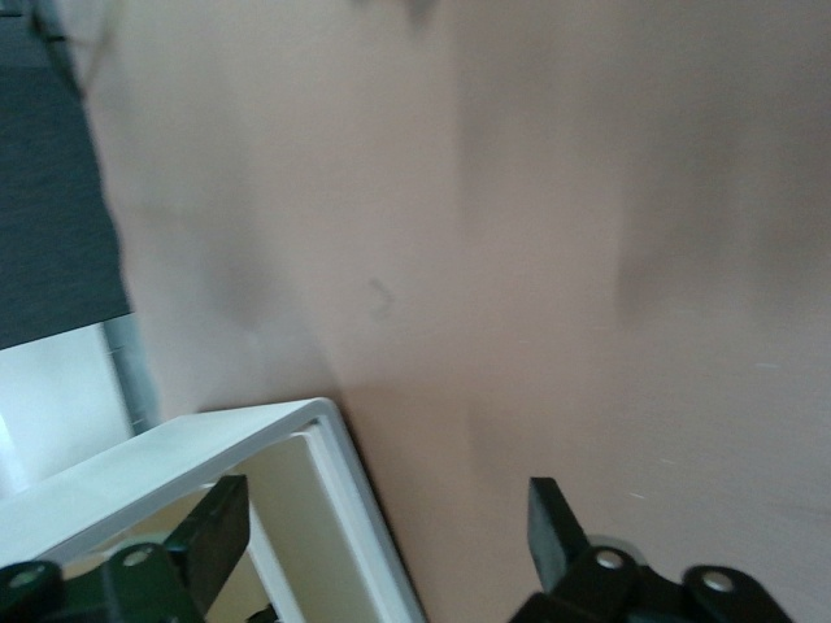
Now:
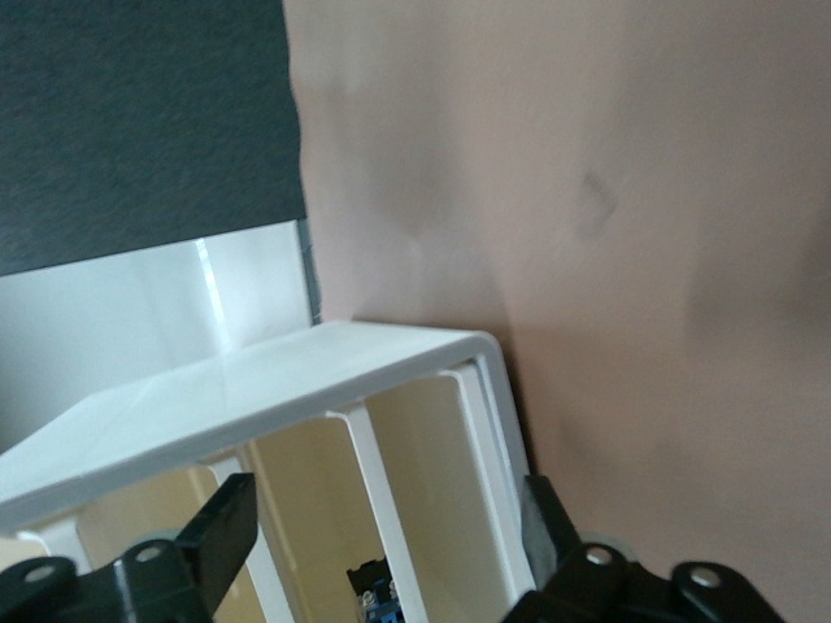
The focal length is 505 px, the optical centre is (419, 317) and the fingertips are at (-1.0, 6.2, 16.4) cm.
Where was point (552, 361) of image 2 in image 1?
[375, 410]
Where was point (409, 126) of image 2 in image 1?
[237, 244]
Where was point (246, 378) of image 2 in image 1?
[107, 478]
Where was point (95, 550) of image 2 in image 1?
out of view
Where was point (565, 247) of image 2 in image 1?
[368, 326]
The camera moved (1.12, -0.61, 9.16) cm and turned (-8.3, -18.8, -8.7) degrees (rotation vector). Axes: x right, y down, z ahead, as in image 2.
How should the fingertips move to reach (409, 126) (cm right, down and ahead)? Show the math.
Match in image 1: (237, 244)
Lens distortion: small
With the camera's turn undone = (237, 244) rotated by (8.3, 18.8, 8.7) degrees = (425, 159)
Parallax in y = 159 - 126 = 33 px
Pixels from centre = 159 - 317 = -158 px
Depth = (focal length * move down - pixels from centre * move ahead) / parallax = (505 * (-0.61) - (-158) * 9.16) / 33 = (-308.05 - (-1447.28)) / 33 = 1139.23 / 33 = 34.5 cm
Right of the camera = (x - centre x) * depth / focal length = (409 - 419) * 34.5 / 505 = -0.7 cm
Down from the camera = (y - centre y) * depth / focal length = (126 - 317) * 34.5 / 505 = -13.0 cm
Offset = (right, down, depth) - fingertips = (-0.7, -13.0, 34.5) - (-1.0, 6.2, 16.4) = (0.3, -19.2, 18.1) cm
If I closed now, would that point be between the fingertips? no
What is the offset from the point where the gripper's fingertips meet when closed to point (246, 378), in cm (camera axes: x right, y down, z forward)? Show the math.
Match in image 1: (107, 478)
Lens distortion: small
With the camera's turn undone = (107, 478) rotated by (8.3, 18.8, 8.7) degrees = (296, 355)
Parallax in x = 296 - 246 = 50 px
Pixels from centre = 296 - 419 = -123 px
Depth = (focal length * move right - pixels from centre * move ahead) / parallax = (505 * 1.12 - (-123) * 9.16) / 50 = (565.6 - (-1126.68)) / 50 = 1692.28 / 50 = 33.8 cm
Right of the camera = (x - centre x) * depth / focal length = (246 - 419) * 33.8 / 505 = -11.6 cm
Down from the camera = (y - centre y) * depth / focal length = (378 - 317) * 33.8 / 505 = 4.1 cm
Offset = (right, down, depth) - fingertips = (-11.6, 4.1, 33.8) - (-1.0, 6.2, 16.4) = (-10.6, -2.1, 17.4) cm
If I closed now, would that point be between the fingertips? no
